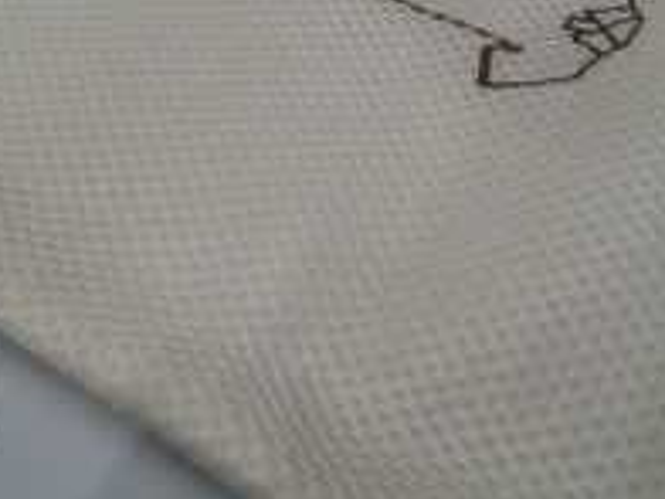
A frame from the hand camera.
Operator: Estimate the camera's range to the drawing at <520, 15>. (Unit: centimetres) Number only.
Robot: 21
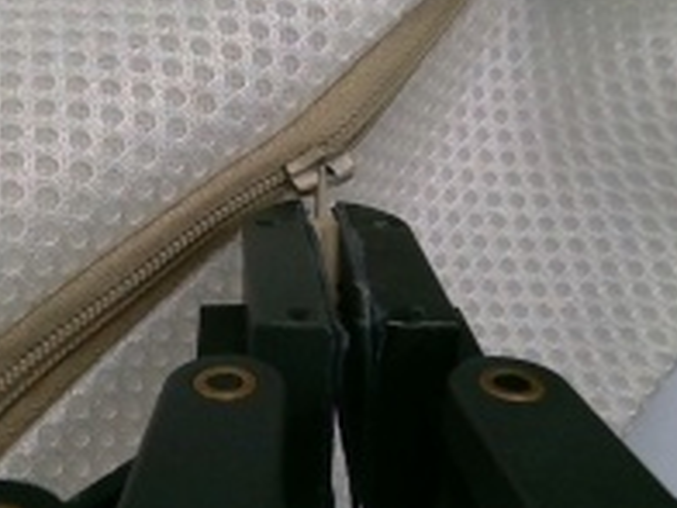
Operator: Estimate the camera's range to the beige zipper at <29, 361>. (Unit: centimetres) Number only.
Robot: 9
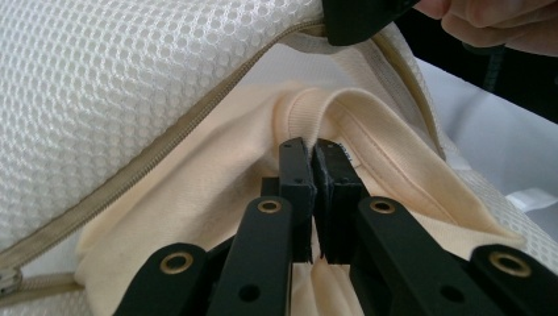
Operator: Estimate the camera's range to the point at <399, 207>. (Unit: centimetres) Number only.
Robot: 7
